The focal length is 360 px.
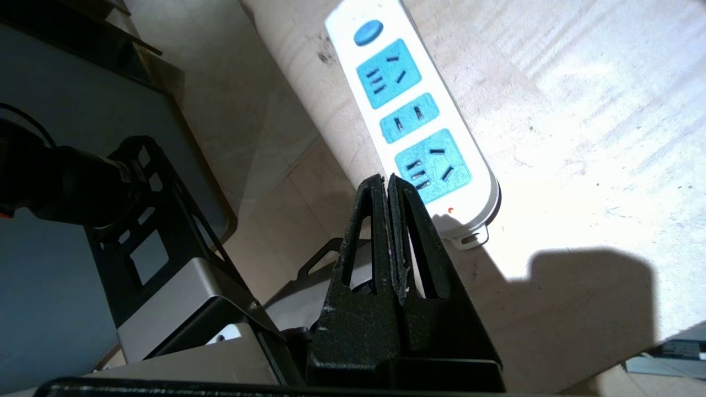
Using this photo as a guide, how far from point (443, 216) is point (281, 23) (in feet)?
0.821

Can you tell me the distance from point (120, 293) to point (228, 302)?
0.162 metres

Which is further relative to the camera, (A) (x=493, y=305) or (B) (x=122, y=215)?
(B) (x=122, y=215)

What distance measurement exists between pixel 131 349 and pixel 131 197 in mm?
169

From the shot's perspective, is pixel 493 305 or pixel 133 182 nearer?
pixel 493 305

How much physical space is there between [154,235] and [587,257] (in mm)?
421

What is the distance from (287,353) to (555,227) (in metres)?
0.297

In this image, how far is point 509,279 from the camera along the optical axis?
0.183 meters

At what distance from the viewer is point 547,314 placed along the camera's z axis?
0.171 m

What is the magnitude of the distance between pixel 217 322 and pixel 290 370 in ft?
0.287

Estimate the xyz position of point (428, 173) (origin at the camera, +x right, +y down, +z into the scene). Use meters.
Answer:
(0.040, -0.014, 0.192)

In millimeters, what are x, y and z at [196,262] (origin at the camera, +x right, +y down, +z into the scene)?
(-163, 64, 364)

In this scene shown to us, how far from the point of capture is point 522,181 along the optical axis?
0.190 meters

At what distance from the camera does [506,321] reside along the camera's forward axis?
0.179m

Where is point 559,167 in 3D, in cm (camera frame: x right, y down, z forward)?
(10.6, -1.7, 18.3)

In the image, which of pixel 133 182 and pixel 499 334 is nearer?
pixel 499 334

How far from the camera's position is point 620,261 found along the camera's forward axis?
16.3 cm

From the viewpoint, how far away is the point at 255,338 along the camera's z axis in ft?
1.141

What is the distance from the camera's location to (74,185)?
1.181 feet

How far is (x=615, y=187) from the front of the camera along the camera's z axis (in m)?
0.171

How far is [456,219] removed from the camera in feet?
0.597
